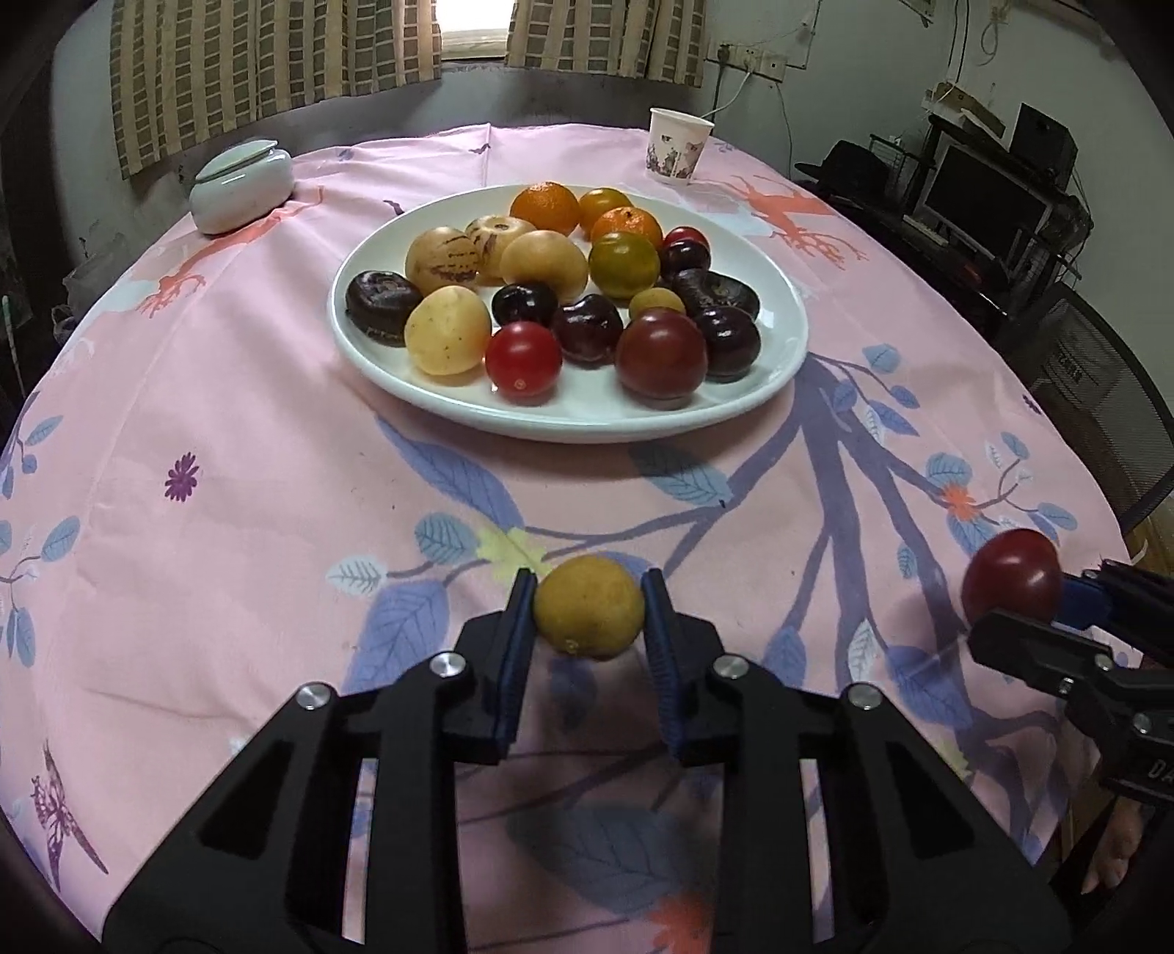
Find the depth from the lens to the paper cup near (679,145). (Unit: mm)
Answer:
roughly 388 millimeters
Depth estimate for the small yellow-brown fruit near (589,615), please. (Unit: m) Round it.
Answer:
roughly 0.10 meters
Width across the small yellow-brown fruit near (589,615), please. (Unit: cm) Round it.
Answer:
roughly 3 centimeters
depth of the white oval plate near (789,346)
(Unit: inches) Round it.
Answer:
roughly 8 inches
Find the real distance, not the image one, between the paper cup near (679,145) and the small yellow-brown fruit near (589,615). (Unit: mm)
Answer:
roughly 484 millimeters
